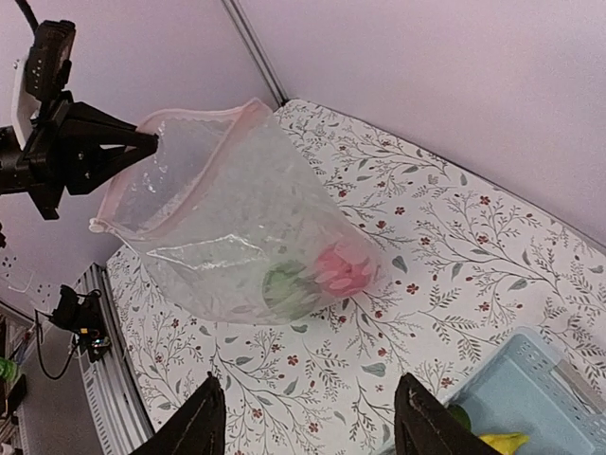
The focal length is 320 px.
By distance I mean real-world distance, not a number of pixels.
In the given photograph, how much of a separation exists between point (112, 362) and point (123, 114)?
57.0 cm

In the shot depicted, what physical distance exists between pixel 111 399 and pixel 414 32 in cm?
84.6

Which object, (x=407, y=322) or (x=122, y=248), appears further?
(x=122, y=248)

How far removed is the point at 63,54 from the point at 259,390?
462 millimetres

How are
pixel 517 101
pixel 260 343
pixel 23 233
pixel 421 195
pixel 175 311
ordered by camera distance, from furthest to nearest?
pixel 23 233 → pixel 175 311 → pixel 421 195 → pixel 260 343 → pixel 517 101

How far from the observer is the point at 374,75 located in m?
0.549

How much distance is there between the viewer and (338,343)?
0.432 metres

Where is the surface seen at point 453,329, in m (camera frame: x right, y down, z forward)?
(0.197, 0.138, 0.382)

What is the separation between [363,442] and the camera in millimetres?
338

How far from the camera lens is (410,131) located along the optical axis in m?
0.591

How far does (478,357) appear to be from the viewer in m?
0.346

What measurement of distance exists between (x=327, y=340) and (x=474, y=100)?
16.31 inches

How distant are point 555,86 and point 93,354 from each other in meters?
0.947

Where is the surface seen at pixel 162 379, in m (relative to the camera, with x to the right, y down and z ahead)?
(-0.254, 0.275, 0.494)

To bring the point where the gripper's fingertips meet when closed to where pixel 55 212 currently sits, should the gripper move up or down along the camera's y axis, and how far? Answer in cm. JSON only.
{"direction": "up", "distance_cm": 6.2}

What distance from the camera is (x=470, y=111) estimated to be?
431mm

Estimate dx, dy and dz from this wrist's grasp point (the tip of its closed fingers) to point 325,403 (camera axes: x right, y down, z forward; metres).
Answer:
(0.027, 0.186, 0.294)

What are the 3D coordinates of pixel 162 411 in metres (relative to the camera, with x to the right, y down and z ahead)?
(-0.245, 0.321, 0.456)

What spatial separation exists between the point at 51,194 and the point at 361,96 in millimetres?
591

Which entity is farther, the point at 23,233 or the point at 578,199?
the point at 23,233

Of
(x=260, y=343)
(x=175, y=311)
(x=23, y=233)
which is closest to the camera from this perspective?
(x=260, y=343)

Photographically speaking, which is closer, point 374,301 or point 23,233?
point 374,301

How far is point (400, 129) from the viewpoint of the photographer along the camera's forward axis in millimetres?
612

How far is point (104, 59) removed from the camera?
572 mm

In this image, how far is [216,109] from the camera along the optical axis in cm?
82.0

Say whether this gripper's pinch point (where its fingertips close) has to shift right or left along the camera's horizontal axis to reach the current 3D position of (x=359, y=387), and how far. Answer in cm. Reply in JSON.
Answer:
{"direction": "right", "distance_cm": 7.1}

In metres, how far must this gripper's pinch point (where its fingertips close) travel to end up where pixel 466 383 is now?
0.261
